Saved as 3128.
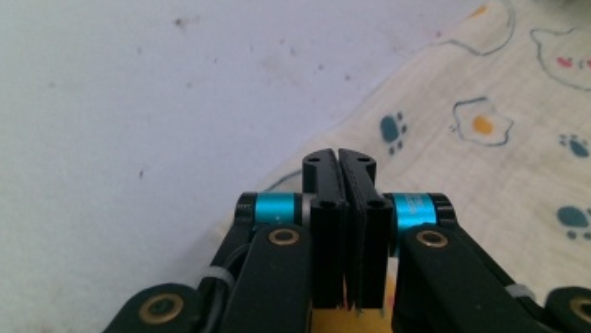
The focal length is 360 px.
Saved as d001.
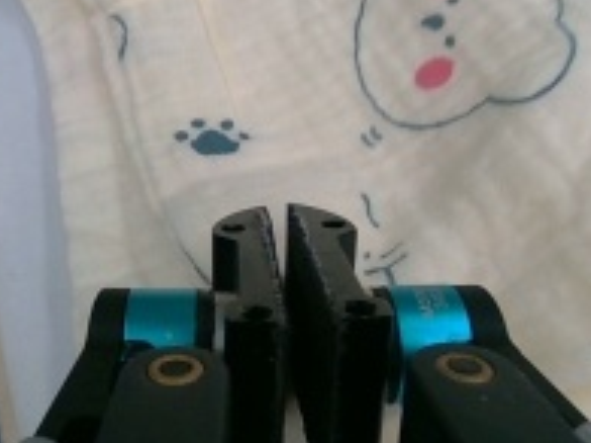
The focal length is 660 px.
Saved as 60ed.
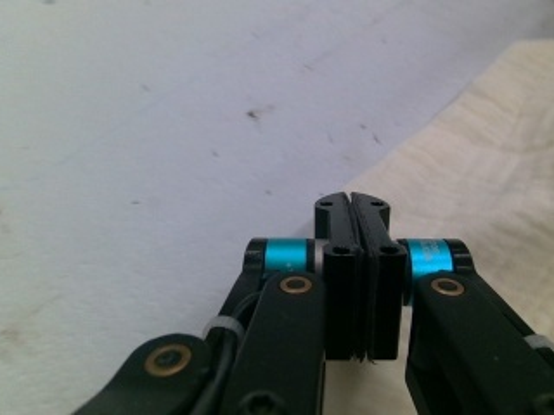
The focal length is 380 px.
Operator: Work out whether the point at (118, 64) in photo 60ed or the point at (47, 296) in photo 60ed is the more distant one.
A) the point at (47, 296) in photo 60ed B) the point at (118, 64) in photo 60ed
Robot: B
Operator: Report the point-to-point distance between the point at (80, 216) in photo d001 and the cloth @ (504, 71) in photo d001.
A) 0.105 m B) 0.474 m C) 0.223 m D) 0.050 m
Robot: A
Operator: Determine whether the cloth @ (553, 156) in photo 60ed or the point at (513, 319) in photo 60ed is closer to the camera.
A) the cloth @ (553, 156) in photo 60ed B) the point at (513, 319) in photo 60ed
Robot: B
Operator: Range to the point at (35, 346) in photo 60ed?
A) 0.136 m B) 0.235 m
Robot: A
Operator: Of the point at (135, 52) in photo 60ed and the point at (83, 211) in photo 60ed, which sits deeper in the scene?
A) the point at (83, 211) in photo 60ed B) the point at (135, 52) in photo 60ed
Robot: B
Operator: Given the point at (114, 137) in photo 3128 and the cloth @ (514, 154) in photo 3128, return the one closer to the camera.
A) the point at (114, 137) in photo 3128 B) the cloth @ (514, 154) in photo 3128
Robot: A
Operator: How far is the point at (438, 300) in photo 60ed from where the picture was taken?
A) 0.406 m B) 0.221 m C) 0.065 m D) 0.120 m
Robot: C
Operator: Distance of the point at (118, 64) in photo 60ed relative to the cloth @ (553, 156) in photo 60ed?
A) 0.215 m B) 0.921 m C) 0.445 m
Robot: A
